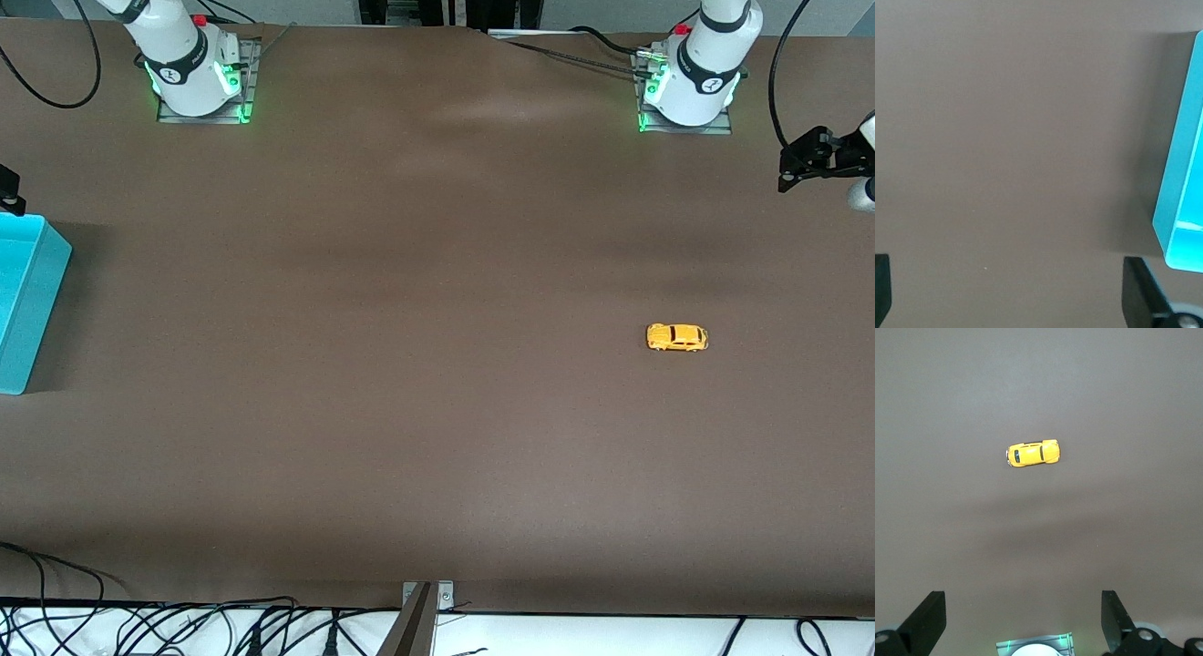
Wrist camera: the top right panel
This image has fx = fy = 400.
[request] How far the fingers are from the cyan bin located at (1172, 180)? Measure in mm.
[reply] 416
